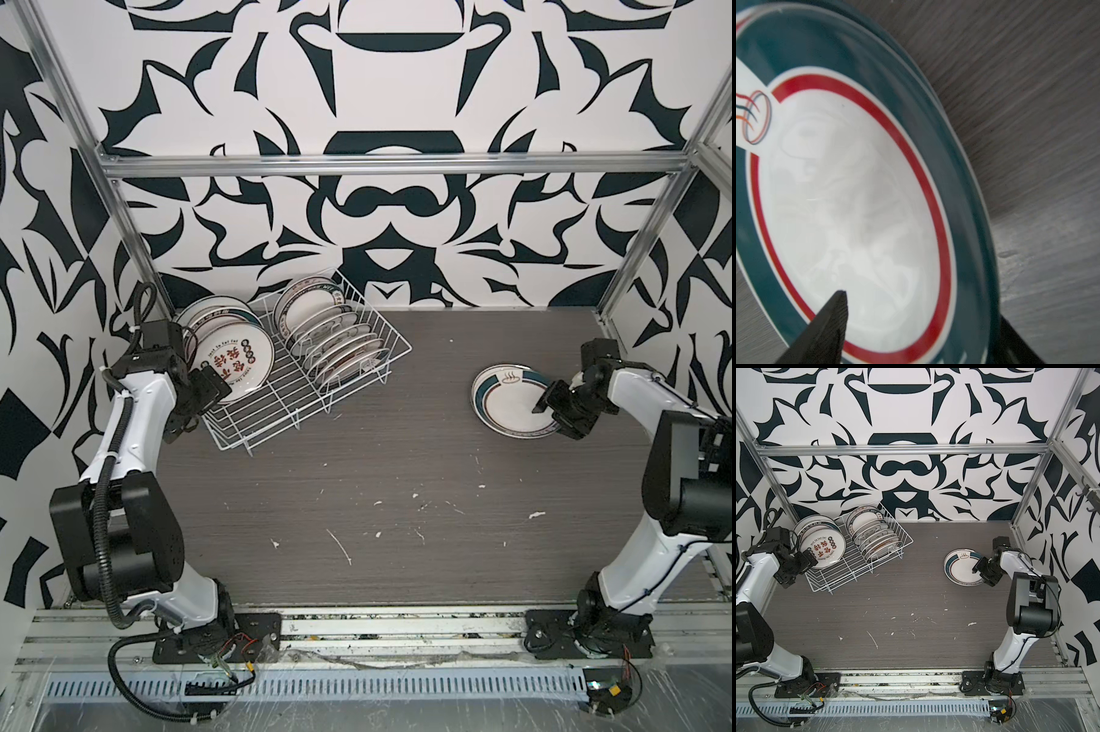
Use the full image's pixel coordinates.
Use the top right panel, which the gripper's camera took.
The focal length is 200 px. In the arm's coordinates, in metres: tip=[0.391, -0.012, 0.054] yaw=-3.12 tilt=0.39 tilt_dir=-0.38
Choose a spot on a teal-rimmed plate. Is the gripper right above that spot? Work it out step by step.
Teal-rimmed plate: pixel (845, 194)
Going straight down, the gripper lands at: (925, 274)
Gap right in the image ≈ -0.052 m
Gap up in the image ≈ 0.033 m
Image right, in the arm's axes = (cos(yaw), sin(yaw)) = (cos(-3.12), sin(-3.12)) = (-1.000, -0.022)
Image up, in the arm's axes = (-sin(yaw), cos(yaw)) = (0.022, -1.000)
Move = gap right × image right + gap up × image up = -0.052 × (-1.000, -0.022) + 0.033 × (0.022, -1.000) = (0.053, -0.032) m
New position = tip + move = (0.391, -0.012) + (0.053, -0.032) = (0.444, -0.044) m
Distance to move = √(0.053² + (-0.032)²) = 0.062 m
Lined up (within 0.02 m)? 0.062 ≥ 0.02, so no
